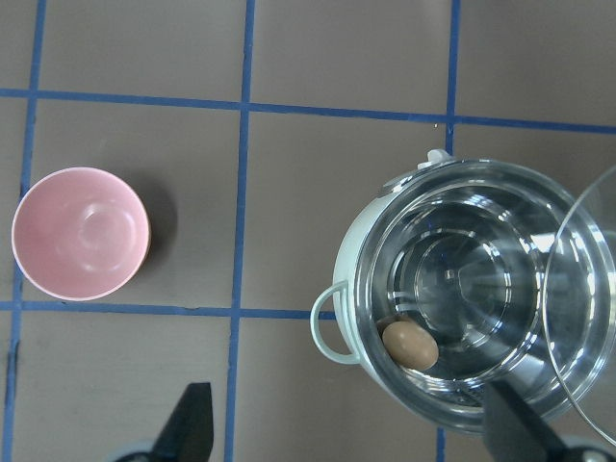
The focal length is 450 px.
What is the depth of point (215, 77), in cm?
51.8
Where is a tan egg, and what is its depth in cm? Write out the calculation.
Position in the image: (411, 346)
Endpoints: (389, 324), (430, 366)
Span in the image = sqrt((430 - 389)^2 + (366 - 324)^2) = 59 px
Real span ≈ 5.6 cm
Distance from the camera = focal length * real span / span in the image = 450 * 5.6 / 59 = 42.7 cm
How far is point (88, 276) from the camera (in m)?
0.477
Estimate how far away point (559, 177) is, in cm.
53.4
